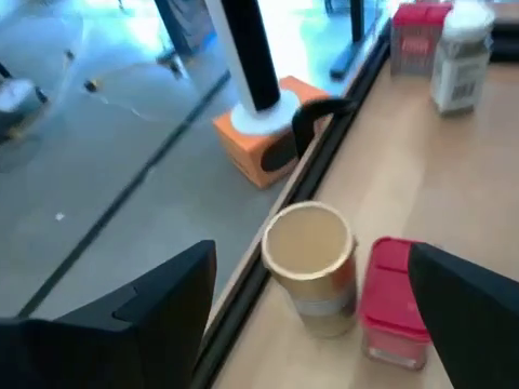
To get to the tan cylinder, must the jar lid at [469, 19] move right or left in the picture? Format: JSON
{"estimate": "left"}

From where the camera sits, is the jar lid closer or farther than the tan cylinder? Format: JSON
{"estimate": "farther"}

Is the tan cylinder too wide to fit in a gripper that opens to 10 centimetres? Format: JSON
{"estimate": false}

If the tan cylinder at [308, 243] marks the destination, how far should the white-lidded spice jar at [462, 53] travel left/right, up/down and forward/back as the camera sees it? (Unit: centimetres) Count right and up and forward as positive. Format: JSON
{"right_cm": -17.3, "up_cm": -18.0, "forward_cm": -13.2}

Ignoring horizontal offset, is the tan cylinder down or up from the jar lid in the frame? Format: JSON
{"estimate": "down"}

